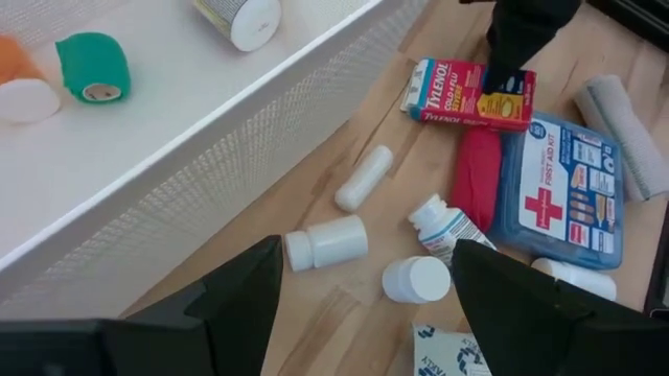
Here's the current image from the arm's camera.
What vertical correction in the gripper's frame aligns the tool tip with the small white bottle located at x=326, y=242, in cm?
10.4 centimetres down

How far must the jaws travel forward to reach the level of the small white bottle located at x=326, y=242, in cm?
19.8 centimetres

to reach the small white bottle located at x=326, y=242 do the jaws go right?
nope

